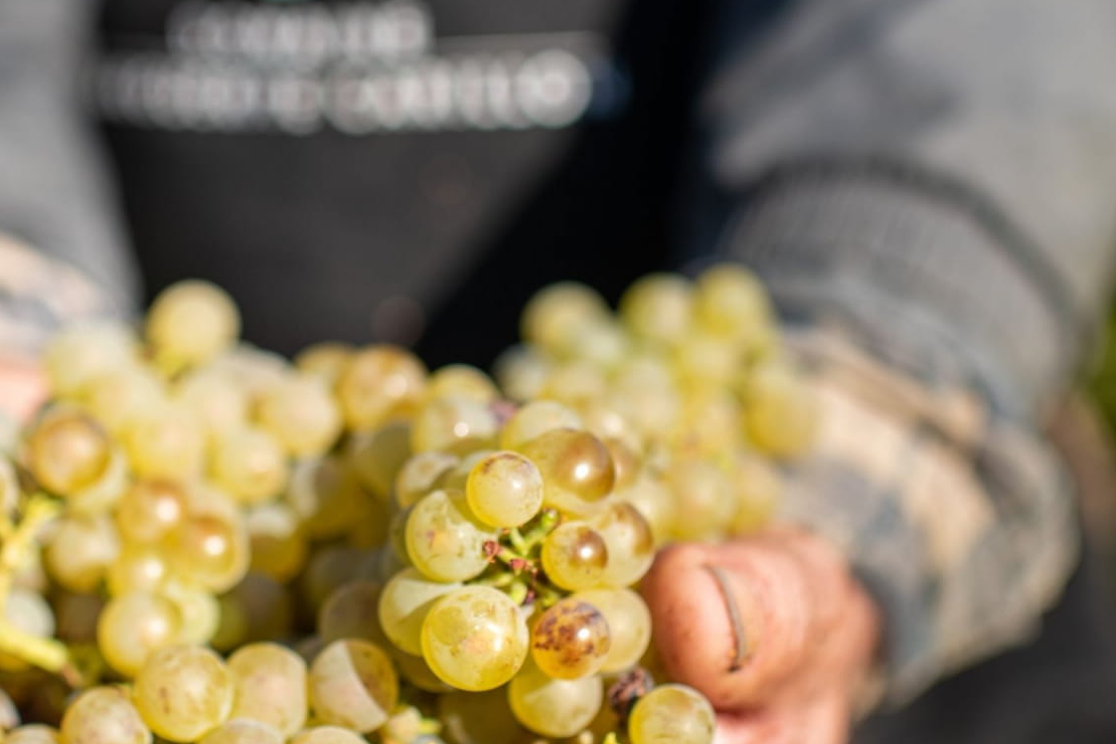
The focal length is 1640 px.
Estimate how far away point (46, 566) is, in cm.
26.4
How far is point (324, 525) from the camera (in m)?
0.272
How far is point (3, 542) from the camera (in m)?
0.256
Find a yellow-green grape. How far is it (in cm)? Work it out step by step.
Position in the image: (474, 638)
Endpoints: (423, 625), (527, 651)
Apparent size = sqrt((527 - 423)^2 + (651 - 625)^2) = 107 px
True size ≈ 1.4 cm
Depth = focal length * true size / apparent size = 1640 * 1.4 / 107 = 21.5 cm
